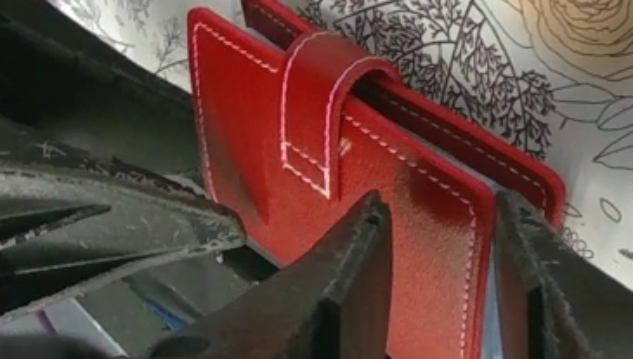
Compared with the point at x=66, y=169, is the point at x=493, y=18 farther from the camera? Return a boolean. False
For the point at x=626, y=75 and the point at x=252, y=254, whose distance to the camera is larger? The point at x=252, y=254 lies farther out.
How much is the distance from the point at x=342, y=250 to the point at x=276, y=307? That's roughly 2.2 cm.
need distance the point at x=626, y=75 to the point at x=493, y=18 The distance is about 3.1 cm.
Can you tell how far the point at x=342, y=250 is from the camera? Estimated at 11.0 cm.
